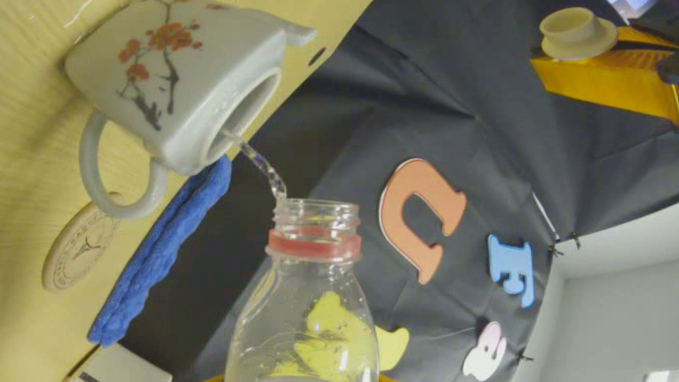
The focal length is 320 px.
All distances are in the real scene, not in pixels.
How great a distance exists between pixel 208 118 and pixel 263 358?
0.301 feet

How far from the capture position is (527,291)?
3.949ft

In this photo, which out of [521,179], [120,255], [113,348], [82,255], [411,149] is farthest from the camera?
[521,179]

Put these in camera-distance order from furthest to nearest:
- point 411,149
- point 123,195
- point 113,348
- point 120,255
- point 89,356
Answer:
point 411,149
point 113,348
point 89,356
point 120,255
point 123,195

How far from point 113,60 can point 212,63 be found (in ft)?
0.108

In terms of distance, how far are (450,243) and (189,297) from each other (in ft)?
2.669

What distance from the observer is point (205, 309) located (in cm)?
57.3

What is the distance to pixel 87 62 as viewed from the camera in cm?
7.0

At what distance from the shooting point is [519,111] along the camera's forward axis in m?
0.980

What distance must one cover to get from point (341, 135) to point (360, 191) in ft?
0.606

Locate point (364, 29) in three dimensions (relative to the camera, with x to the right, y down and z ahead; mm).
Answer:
(106, -667, 1003)

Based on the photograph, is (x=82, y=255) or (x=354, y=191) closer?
(x=82, y=255)

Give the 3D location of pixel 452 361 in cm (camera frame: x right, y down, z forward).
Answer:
(39.5, 61.3, 86.0)

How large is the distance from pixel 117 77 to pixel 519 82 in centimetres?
108.1

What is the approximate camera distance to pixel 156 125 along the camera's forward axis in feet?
0.245

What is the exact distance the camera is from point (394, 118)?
3.337 ft

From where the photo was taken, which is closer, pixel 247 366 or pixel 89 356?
pixel 247 366

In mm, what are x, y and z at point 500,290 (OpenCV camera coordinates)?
(662, 419, 1102)

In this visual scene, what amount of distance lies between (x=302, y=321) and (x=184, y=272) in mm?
594

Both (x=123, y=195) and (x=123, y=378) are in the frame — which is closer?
(x=123, y=195)

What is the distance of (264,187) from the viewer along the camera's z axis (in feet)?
2.385

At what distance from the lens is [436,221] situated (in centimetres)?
99.3

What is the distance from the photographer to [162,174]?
94mm
